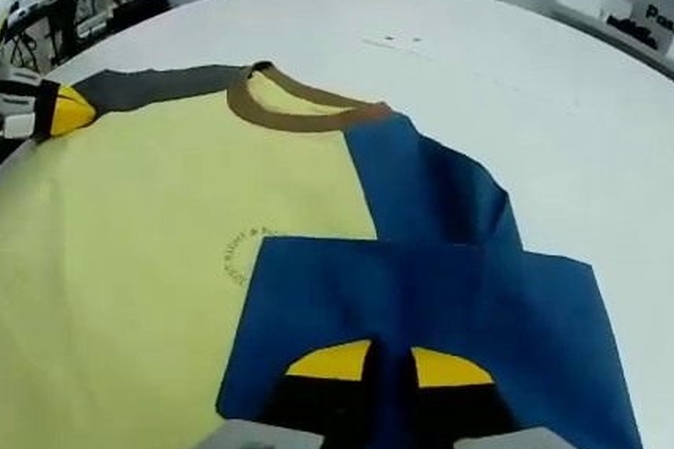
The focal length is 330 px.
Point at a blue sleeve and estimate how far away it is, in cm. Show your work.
Location: (425, 191)
Opposite edges: (369, 207), (486, 173)
Size in pixels = sqrt((486 - 369)**2 + (207 - 173)**2) = 122 px
Physical size ~ 6.3 cm
Distance from the camera = focal length * physical size / size in pixels = 330 * 6.3 / 122 = 17.0 cm
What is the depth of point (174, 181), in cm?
17.0
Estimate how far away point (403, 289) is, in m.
0.130
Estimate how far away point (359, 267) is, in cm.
13.7
